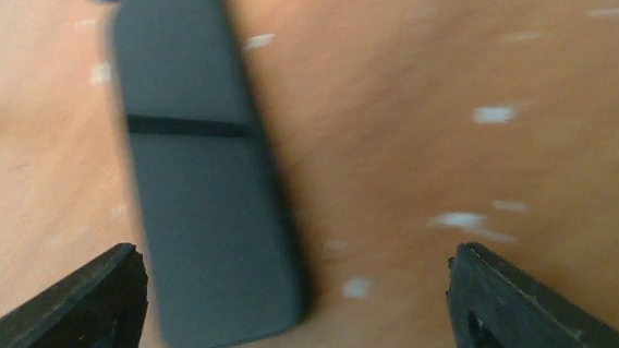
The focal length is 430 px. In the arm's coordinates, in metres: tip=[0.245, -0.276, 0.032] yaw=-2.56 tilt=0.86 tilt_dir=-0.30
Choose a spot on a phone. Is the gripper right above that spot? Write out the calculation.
Phone: pixel (226, 259)
Spot straight below the gripper: (355, 257)
Offset right in the picture ≈ -0.044 m
Offset up in the picture ≈ -0.002 m
Picture right, in the arm's axes = (cos(yaw), sin(yaw)) = (cos(-2.56), sin(-2.56)) = (-0.836, -0.549)
Picture up, in the arm's axes = (-sin(yaw), cos(yaw)) = (0.549, -0.836)
Move = offset right × picture right + offset up × picture up = -0.044 × (-0.836, -0.549) + (-0.002) × (0.549, -0.836) = (0.036, 0.026) m
New position = tip + move = (0.245, -0.276) + (0.036, 0.026) = (0.281, -0.250) m
Length of the move = √(0.036² + 0.026²) = 0.044 m
Lined up (within 0.02 m)? 0.044 ≥ 0.02, so no
